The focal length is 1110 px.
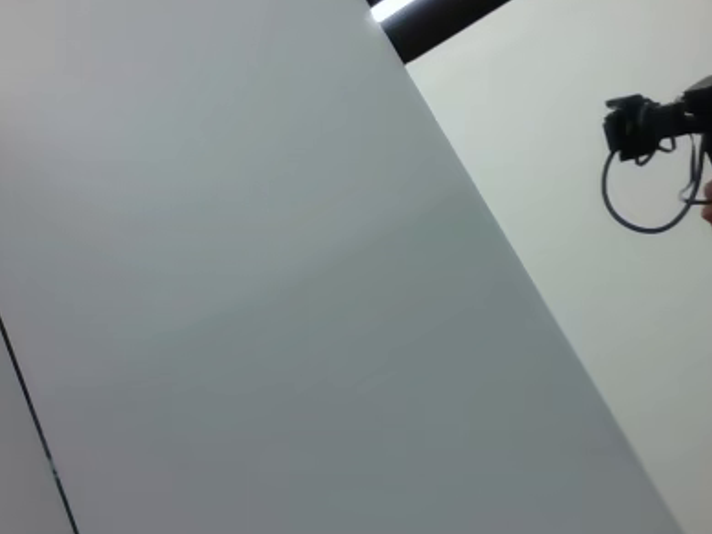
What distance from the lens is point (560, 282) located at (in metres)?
2.52

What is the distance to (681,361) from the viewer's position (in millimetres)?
2252

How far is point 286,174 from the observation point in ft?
3.05

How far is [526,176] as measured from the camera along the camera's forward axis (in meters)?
2.70

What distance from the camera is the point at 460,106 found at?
9.669 ft

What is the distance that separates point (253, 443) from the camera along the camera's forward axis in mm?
877

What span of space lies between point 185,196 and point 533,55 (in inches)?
83.66

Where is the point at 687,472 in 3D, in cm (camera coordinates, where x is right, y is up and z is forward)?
(60.8, -38.1, 211.9)

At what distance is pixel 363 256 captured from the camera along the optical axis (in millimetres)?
891

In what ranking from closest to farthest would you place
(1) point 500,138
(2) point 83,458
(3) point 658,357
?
(2) point 83,458 → (3) point 658,357 → (1) point 500,138

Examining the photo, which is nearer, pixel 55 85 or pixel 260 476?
pixel 260 476

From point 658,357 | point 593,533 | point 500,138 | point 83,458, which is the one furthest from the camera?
point 500,138

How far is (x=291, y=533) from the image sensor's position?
85.1 centimetres

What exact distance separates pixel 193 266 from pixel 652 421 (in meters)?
1.48

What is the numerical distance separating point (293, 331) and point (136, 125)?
0.25 m

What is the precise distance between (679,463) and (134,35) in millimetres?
1492

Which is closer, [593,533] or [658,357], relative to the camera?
[593,533]

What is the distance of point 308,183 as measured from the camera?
3.024ft

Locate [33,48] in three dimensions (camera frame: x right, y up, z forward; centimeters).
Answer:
(-30.4, 20.7, 103.9)

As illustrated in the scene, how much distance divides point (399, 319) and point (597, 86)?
2026 millimetres

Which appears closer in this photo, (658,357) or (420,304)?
(420,304)

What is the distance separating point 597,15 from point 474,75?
0.34m

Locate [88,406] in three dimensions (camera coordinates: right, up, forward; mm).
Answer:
(-225, -118, 926)
